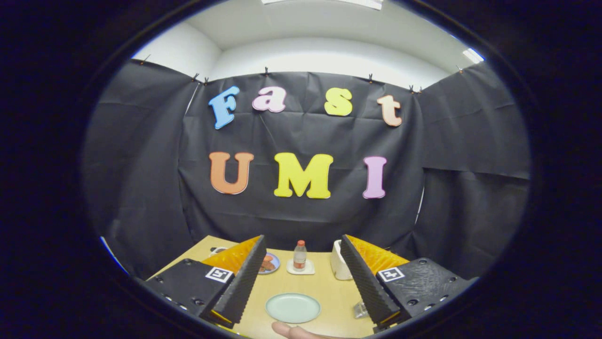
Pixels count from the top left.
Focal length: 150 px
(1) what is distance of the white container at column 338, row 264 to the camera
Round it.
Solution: About 54 cm.
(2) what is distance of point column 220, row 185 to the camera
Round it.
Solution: About 90 cm.
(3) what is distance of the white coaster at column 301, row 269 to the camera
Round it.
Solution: About 59 cm.
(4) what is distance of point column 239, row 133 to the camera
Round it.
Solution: About 91 cm.
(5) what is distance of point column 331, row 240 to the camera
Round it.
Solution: About 91 cm.
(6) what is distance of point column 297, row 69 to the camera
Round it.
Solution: About 93 cm.
